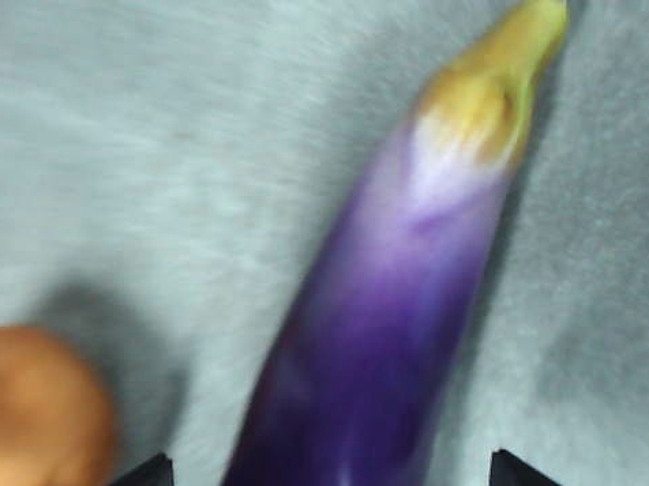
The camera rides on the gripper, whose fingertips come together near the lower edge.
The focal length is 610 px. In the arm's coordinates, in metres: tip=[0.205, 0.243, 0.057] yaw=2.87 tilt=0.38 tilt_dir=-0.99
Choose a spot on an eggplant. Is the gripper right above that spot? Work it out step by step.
Eggplant: pixel (361, 395)
Going straight down, the gripper lands at: (336, 472)
Error right in the picture ≈ 0.007 m
Error up in the picture ≈ 0.019 m
Picture right, in the arm's axes = (cos(yaw), sin(yaw)) = (cos(2.87), sin(2.87)) = (-0.963, 0.268)
Picture up, in the arm's axes = (-sin(yaw), cos(yaw)) = (-0.268, -0.963)
Move = error right × picture right + error up × picture up = 0.007 × (-0.963, 0.268) + 0.019 × (-0.268, -0.963) = (-0.012, -0.016) m
New position = tip + move = (0.205, 0.243) + (-0.012, -0.016) = (0.193, 0.227) m
Distance to move = √((-0.012)² + (-0.016)²) = 0.02000 m
Lined up (within 0.02 m)? 0.02000 ≥ 0.02, so no
